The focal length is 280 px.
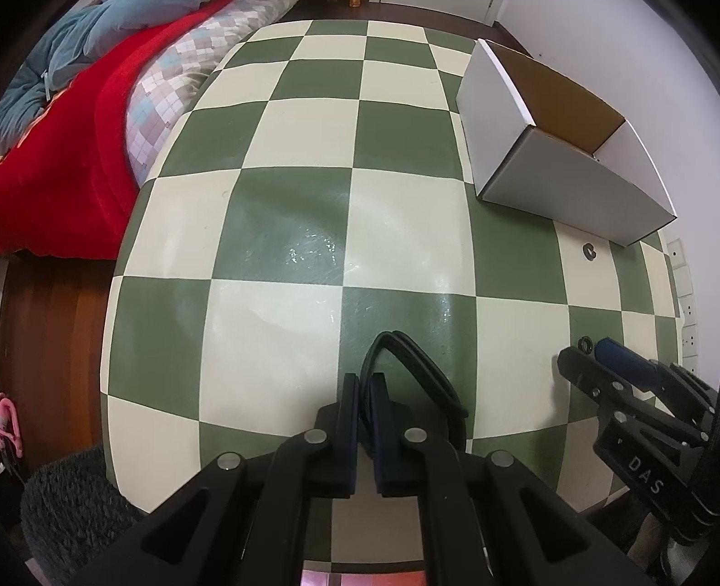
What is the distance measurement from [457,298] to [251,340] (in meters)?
0.11

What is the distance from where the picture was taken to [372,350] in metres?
0.14

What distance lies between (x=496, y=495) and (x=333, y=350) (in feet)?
0.34

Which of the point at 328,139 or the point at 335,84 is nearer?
the point at 328,139

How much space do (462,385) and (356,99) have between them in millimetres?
220

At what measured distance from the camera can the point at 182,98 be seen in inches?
8.00

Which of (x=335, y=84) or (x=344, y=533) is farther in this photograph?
(x=335, y=84)

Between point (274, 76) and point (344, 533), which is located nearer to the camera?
point (344, 533)

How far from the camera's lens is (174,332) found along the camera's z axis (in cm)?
13.4

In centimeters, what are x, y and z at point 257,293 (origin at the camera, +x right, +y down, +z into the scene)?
(-5.5, 0.0, 14.3)

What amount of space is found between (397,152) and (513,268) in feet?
0.36

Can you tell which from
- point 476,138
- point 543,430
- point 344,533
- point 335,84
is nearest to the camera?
point 344,533

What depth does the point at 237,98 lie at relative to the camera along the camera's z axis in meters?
0.19

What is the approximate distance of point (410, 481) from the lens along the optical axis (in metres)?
0.06

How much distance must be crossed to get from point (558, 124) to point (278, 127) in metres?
0.18

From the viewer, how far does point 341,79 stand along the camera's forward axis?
197mm

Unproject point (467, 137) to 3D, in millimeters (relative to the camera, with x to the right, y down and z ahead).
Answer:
(82, -121, 180)

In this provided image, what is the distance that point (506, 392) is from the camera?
136 millimetres

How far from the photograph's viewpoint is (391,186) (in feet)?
0.54

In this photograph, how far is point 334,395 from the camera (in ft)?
0.43

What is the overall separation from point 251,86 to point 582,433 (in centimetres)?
38.8

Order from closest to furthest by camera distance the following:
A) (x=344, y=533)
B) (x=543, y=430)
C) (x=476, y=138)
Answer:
(x=344, y=533), (x=543, y=430), (x=476, y=138)

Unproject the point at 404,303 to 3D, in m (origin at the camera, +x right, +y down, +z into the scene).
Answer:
(0.023, 0.005, 0.146)
